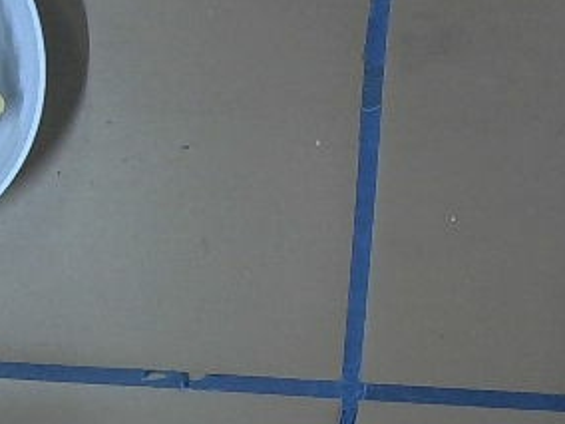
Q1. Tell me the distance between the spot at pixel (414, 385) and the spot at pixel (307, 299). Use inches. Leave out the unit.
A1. 3.0

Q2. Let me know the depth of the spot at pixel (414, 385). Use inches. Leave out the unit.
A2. 19.8

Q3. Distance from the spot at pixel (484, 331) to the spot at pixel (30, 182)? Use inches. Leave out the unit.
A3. 9.9

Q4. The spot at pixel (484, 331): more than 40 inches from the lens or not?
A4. nope

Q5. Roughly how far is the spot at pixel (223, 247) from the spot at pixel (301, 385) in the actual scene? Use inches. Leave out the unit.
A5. 3.5

